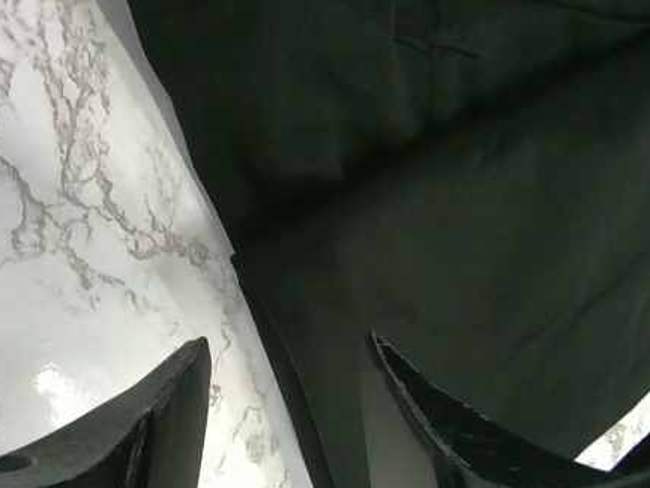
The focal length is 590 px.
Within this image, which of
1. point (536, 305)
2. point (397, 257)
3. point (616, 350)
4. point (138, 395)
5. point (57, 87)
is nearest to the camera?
point (138, 395)

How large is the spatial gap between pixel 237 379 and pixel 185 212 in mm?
59

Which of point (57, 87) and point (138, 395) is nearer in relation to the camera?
point (138, 395)

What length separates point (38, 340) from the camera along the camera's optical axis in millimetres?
156

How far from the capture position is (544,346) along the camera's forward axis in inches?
9.15

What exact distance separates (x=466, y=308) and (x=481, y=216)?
0.03 m

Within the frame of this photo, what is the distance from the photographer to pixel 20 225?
0.15 meters

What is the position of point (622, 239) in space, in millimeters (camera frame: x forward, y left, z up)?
(234, -115, 1)

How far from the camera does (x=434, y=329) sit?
20.1cm

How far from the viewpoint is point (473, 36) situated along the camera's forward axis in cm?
19.3

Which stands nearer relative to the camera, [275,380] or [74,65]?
[74,65]

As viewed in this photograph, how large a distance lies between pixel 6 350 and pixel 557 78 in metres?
0.20

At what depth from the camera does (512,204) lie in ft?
0.66

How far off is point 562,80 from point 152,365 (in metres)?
0.17

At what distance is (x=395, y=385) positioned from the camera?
0.11 metres

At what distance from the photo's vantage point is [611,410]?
0.875ft

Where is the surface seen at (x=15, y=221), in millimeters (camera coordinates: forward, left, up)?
(146, 79, 6)

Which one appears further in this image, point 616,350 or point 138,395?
point 616,350

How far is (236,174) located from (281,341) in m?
0.05

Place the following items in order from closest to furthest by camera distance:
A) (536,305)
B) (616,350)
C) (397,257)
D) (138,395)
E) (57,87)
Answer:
(138,395), (57,87), (397,257), (536,305), (616,350)

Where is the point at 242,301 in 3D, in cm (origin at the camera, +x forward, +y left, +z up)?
(18.4, 2.6, -1.8)

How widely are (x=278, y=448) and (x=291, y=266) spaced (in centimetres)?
7.7

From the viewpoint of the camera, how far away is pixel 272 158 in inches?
6.52
